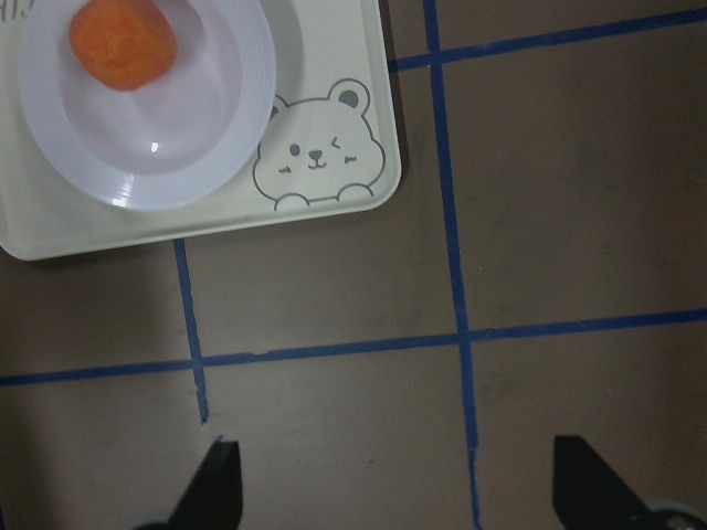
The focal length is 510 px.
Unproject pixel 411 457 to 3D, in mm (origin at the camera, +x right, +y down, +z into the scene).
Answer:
(50, 175, 466)

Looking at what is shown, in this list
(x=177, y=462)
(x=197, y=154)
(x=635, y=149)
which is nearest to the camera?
(x=635, y=149)

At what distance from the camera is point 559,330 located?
0.435m

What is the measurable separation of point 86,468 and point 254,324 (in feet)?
0.752

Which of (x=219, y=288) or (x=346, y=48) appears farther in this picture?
(x=219, y=288)

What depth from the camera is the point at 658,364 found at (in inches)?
16.90

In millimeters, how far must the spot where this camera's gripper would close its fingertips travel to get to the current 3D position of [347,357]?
301

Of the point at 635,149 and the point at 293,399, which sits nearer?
the point at 635,149

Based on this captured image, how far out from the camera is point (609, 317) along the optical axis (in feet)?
1.407

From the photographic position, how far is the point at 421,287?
0.444m

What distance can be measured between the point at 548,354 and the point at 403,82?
0.260 meters

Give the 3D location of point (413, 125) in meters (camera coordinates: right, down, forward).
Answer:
(0.048, -0.116, 0.426)

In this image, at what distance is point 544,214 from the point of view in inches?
16.69

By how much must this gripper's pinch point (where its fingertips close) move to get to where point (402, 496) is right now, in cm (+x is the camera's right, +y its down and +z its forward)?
(3.1, 15.5, 31.2)

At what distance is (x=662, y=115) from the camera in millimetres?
403

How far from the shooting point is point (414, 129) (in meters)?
0.427

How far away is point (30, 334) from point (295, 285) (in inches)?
10.44

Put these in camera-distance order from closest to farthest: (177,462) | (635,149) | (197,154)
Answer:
(635,149) < (197,154) < (177,462)

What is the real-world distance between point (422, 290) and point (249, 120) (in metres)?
0.207

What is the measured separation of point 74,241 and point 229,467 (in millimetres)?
413

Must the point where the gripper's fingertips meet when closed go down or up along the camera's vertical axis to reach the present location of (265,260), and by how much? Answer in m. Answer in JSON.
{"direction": "up", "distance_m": 0.062}

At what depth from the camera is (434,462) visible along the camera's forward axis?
0.464m

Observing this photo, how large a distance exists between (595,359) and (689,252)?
0.375ft

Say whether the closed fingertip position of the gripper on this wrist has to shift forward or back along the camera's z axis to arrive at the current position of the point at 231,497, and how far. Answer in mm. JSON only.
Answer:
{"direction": "back", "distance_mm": 25}

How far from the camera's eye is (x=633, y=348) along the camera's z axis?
0.430 meters

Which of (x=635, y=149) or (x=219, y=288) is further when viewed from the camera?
(x=219, y=288)

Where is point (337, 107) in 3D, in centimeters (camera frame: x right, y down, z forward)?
(-1.5, -13.2, 43.1)
